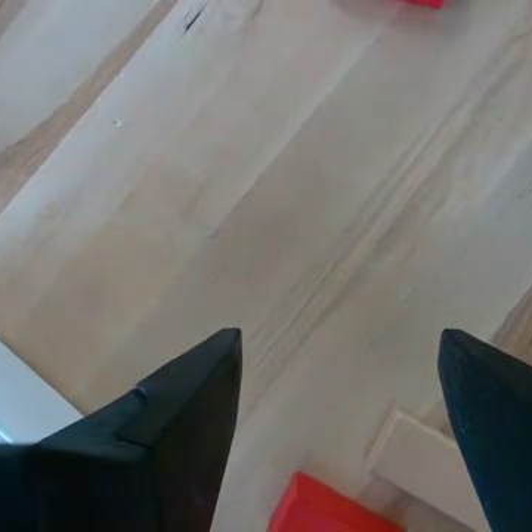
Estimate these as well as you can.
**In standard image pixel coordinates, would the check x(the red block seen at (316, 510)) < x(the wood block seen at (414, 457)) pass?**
yes

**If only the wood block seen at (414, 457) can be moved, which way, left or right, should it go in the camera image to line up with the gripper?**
left

